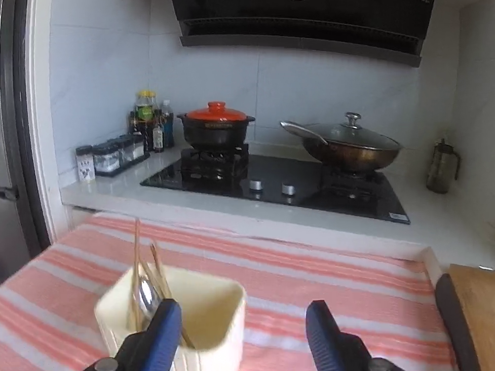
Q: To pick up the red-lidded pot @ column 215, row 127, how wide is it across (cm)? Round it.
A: 21 centimetres
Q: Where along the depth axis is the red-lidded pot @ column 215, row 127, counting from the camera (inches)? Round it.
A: 35 inches
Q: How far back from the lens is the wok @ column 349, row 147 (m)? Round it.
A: 0.75 metres
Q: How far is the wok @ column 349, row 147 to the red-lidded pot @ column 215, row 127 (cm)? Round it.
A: 39 centimetres
